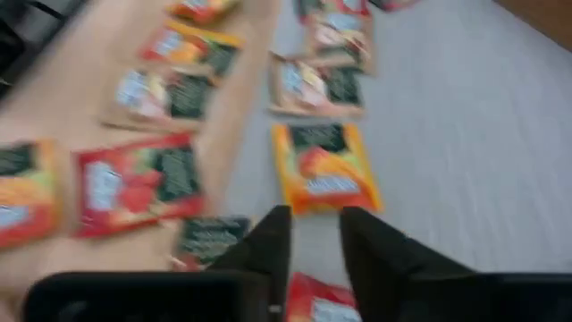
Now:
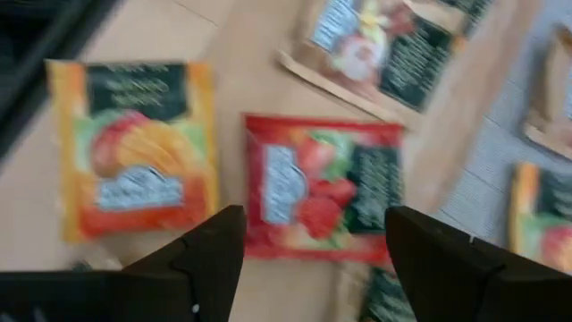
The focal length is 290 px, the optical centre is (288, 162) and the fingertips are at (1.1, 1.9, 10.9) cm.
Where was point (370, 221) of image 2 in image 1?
[178, 190]
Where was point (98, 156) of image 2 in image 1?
out of view
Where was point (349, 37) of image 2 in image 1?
[141, 94]
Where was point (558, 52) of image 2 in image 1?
[277, 66]
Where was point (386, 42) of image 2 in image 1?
[166, 91]
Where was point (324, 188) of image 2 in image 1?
[138, 179]
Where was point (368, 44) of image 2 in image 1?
[154, 95]
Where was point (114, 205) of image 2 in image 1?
out of view
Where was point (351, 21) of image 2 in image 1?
[139, 86]
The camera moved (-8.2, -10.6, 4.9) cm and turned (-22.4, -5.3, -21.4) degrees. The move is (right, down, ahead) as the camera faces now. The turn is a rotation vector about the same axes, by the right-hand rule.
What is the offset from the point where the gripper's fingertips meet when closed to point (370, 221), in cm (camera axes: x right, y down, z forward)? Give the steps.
In image 1: (178, 190)
Lens distortion: small
Without the rotation = (178, 190) rotated by (22.4, 5.3, 21.4) degrees = (220, 38)
Disparity in y = 38 - 221 = -183 px
Pixels from centre = 38 - 162 = -124 px
Depth = (focal length · move down - pixels from centre · move ahead) / disparity = (290 · (-10.6) - (-124) · 4.9) / (-183) = (-3074 - (-607.6)) / (-183) = -2466.4 / (-183) = 13.5 cm
Right of the camera = (x - centre x) · depth / focal length = (370 - 288) · 13.5 / 290 = 3.8 cm
Down from the camera = (y - centre y) · depth / focal length = (221 - 162) · 13.5 / 290 = 2.7 cm
From the fingertips = (right, down, depth) - fingertips = (3.8, 2.7, 13.5) - (1.1, 1.9, 10.9) = (2.7, 0.8, 2.6) cm
Between the fingers? no
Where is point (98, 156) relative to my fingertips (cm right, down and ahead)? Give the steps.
In image 1: out of view, so can't triangulate
Depth by eye ≈ 12.2 cm
Right of the camera = (x - centre x) · depth / focal length = (98 - 288) · 12.2 / 290 = -8.0 cm
Down from the camera = (y - centre y) · depth / focal length = (156 - 162) · 12.2 / 290 = -0.3 cm
From the fingertips = (right, down, depth) - fingertips = (-8.0, -0.3, 12.2) - (1.1, 1.9, 10.9) = (-9.1, -2.2, 1.3) cm
Between the fingers? no
